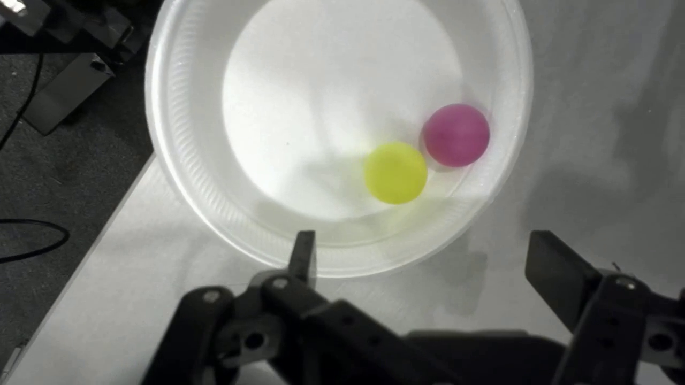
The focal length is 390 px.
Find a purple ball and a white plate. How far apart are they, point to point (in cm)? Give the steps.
Purple ball: at (456, 135), depth ≈ 23.9 cm
White plate: at (332, 59), depth ≈ 23.9 cm
Offset across the image ≈ 8.9 cm
Depth offset = 23.9 − 23.9 = 0.0 cm
Total distance = √(offset across the image² + depth offset²) = √(8.9² + 0.0²) = 8.9 cm
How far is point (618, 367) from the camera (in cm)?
7.6
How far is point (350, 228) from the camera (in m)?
0.281
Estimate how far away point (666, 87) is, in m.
0.287
